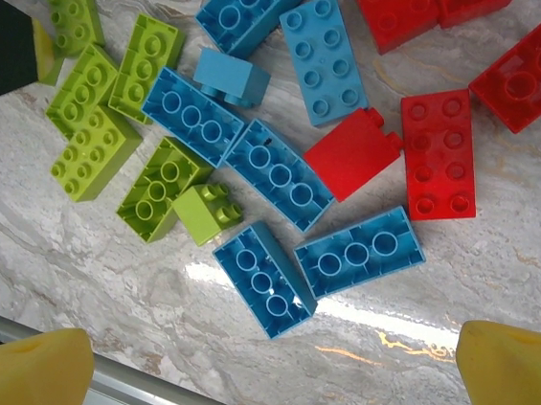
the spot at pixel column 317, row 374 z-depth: 24.0 centimeters.
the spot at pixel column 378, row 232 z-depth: 20.2 centimeters.
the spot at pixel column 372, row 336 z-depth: 22.6 centimeters.
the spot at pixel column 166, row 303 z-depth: 27.0 centimeters.
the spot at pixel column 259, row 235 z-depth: 21.7 centimeters.
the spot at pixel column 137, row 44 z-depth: 24.4 centimeters.
